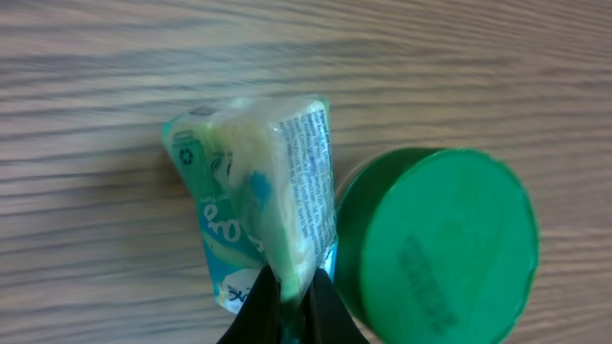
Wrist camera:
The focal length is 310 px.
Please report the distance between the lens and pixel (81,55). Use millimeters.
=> Pixel (81,55) sits 132 millimeters from the camera.
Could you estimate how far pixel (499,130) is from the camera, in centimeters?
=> The z-distance from the camera to pixel (499,130) is 20.5 centimeters.
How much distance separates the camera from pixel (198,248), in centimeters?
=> Pixel (198,248) appears at a camera distance of 14.8 centimeters.
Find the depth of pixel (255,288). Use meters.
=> Along the camera's viewing axis, pixel (255,288) is 0.073 meters out.
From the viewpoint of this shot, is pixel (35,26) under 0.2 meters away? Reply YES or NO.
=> YES.
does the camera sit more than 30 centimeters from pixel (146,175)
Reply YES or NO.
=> NO.
